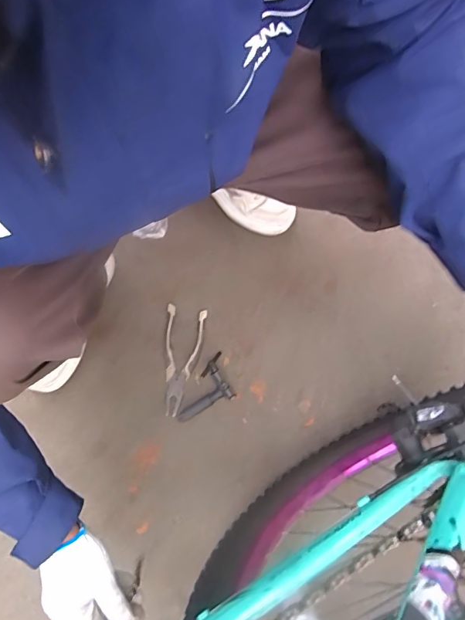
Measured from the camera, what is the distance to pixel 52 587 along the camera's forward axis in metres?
0.424

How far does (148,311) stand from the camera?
0.783 m

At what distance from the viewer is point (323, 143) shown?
1.460 ft

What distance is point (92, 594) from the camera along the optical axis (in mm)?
431

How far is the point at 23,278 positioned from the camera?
1.016 ft

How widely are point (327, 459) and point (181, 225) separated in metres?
0.481

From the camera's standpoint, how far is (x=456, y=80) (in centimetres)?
37.0

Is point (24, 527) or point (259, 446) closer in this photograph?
point (24, 527)

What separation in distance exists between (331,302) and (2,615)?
764mm

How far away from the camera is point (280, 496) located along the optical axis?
63.0cm

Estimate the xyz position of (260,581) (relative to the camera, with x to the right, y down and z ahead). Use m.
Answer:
(0.026, 0.252, 0.381)

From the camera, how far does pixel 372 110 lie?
0.398 meters

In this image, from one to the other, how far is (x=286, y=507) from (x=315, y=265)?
0.437 meters

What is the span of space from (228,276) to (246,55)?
56.5 centimetres

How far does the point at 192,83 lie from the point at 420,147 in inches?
9.10

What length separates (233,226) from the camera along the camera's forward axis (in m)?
0.842

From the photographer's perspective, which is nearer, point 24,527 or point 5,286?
point 5,286

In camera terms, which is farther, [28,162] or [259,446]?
[259,446]

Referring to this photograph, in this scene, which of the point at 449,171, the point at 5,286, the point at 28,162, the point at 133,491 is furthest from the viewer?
the point at 133,491

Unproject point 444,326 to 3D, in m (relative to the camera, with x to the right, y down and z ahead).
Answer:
(0.370, 0.036, 0.823)

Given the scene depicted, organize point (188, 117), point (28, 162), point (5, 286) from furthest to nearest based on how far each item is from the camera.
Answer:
point (5, 286)
point (188, 117)
point (28, 162)

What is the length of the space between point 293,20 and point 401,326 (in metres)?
0.641

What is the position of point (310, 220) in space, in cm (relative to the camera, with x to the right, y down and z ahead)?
(14.1, -16.3, 86.3)
